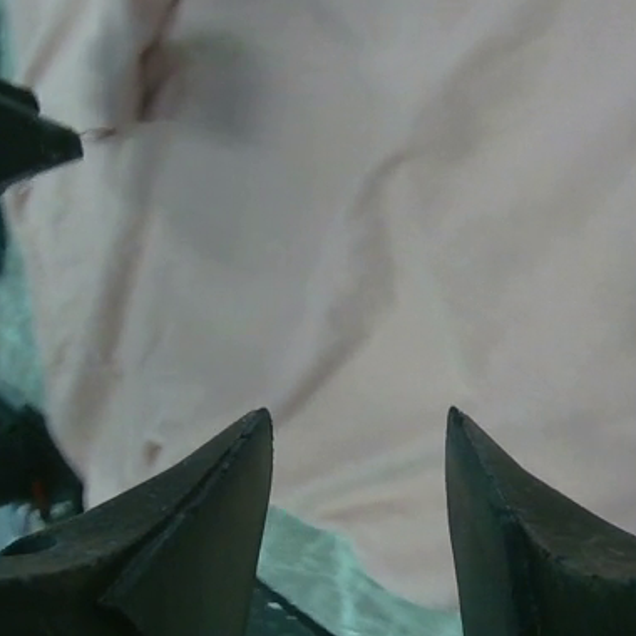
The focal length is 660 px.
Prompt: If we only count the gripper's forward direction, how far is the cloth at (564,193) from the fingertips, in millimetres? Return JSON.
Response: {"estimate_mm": 96}

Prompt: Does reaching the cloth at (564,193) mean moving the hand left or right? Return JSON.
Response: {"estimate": "right"}

